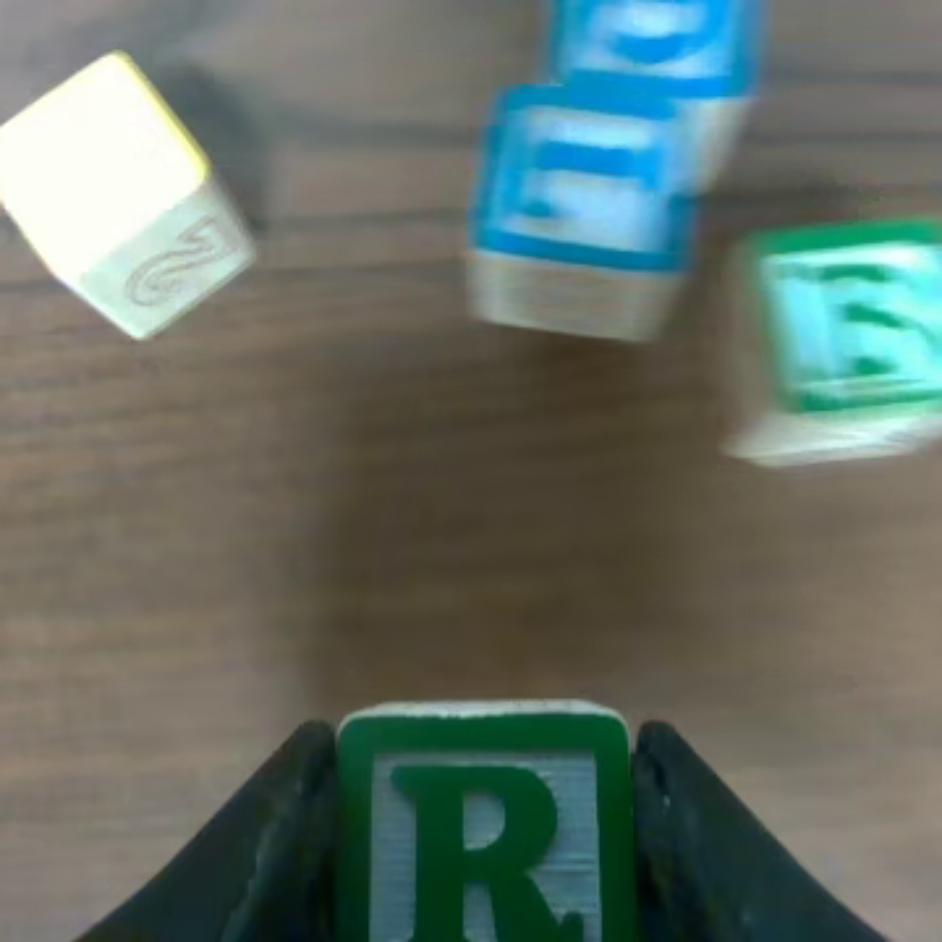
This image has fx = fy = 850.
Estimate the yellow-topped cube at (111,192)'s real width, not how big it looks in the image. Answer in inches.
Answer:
1.2
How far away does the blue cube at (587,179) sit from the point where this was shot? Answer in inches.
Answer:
5.2
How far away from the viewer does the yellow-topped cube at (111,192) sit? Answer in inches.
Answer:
5.3
